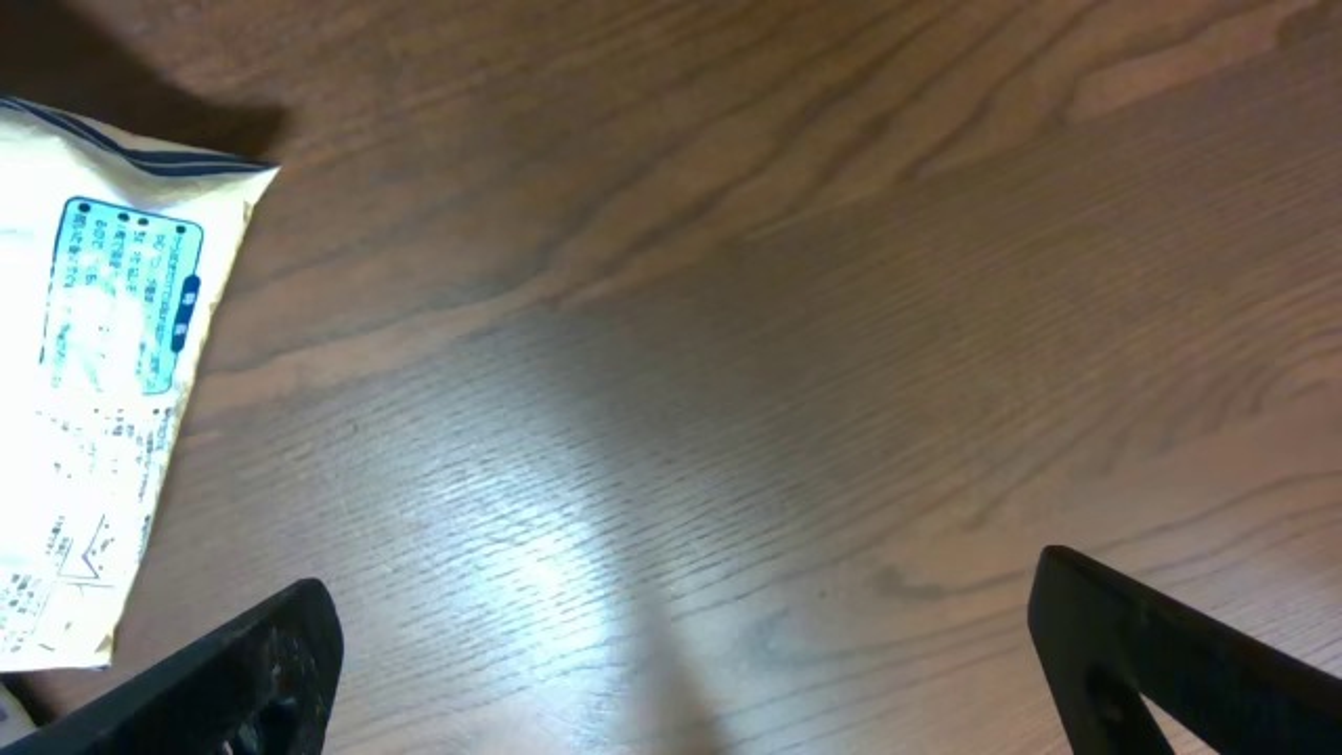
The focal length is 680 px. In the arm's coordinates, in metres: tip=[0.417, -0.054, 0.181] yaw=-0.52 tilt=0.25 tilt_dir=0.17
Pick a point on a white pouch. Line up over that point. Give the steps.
White pouch: pixel (122, 202)
Where the gripper would land: (578, 338)
Gap right in the image ≈ -0.133 m
Gap up in the image ≈ 0.054 m
Image right, in the arm's axes = (cos(yaw), sin(yaw)) = (cos(-0.52), sin(-0.52)) = (0.868, -0.497)
Image up, in the arm's axes = (-sin(yaw), cos(yaw)) = (0.497, 0.868)
Move = gap right × image right + gap up × image up = -0.133 × (0.868, -0.497) + 0.054 × (0.497, 0.868) = (-0.089, 0.113) m
Target = tip + move = (0.417, -0.054) + (-0.089, 0.113) = (0.328, 0.059) m
Length of the move = √((-0.089)² + 0.113²) = 0.144 m
Lined up already (within 0.02 m)? 0.144 ≥ 0.02, so no
